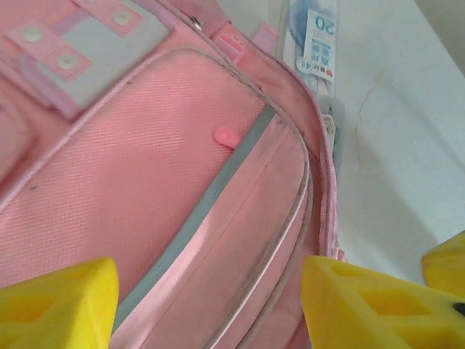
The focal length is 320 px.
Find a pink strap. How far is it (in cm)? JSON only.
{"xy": [265, 38], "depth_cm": 40.3}
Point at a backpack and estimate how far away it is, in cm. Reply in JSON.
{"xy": [118, 125], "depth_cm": 22.7}
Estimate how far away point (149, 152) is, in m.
0.226
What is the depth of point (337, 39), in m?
0.448
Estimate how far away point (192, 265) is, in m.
0.199
